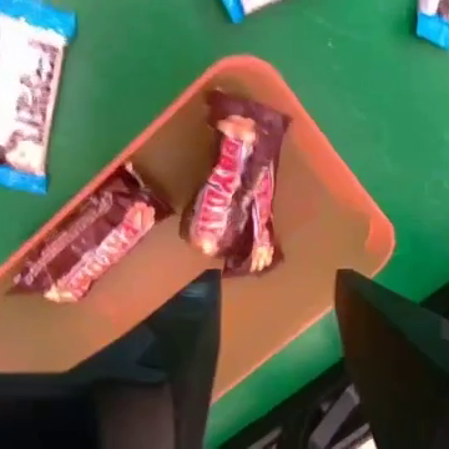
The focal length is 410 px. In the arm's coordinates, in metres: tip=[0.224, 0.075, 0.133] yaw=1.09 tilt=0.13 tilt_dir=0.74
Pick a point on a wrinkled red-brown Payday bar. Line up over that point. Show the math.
Wrinkled red-brown Payday bar: pixel (109, 223)
Spot straight below the gripper: (248, 182)
Offset right in the picture ≈ -0.072 m
Offset up in the picture ≈ -0.023 m
Picture right, in the arm's axes = (cos(yaw), sin(yaw)) = (cos(1.09), sin(1.09)) = (0.462, 0.887)
Picture up, in the arm's axes = (-sin(yaw), cos(yaw)) = (-0.887, 0.462)
Move = offset right · picture right + offset up · picture up = -0.072 · (0.462, 0.887) + (-0.023) · (-0.887, 0.462) = (-0.013, -0.074) m
Target = tip + move = (0.224, 0.075) + (-0.013, -0.074) = (0.211, 0.001) m
Distance to move = √((-0.013)² + (-0.074)²) = 0.075 m
Lined up to begin with (within 0.02 m)? 0.075 ≥ 0.02, so no
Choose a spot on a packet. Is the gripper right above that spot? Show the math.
Packet: pixel (442, 35)
Spot straight below the gripper: (248, 182)
Offset right in the picture ≈ 0.116 m
Offset up in the picture ≈ 0.068 m
Picture right, in the arm's axes = (cos(yaw), sin(yaw)) = (cos(1.09), sin(1.09)) = (0.462, 0.887)
Picture up, in the arm's axes = (-sin(yaw), cos(yaw)) = (-0.887, 0.462)
Move = offset right · picture right + offset up · picture up = 0.116 · (0.462, 0.887) + 0.068 · (-0.887, 0.462) = (-0.007, 0.134) m
Target = tip + move = (0.224, 0.075) + (-0.007, 0.134) = (0.217, 0.209) m
Distance to move = √((-0.007)² + 0.134²) = 0.134 m
Lined up (within 0.02 m)? 0.134 ≥ 0.02, so no
